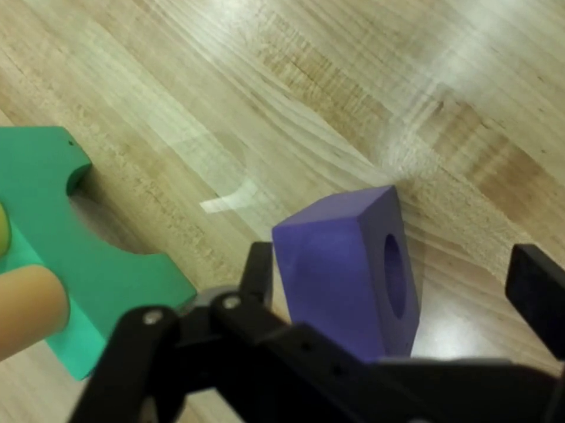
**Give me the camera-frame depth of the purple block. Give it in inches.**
about 6.4 in

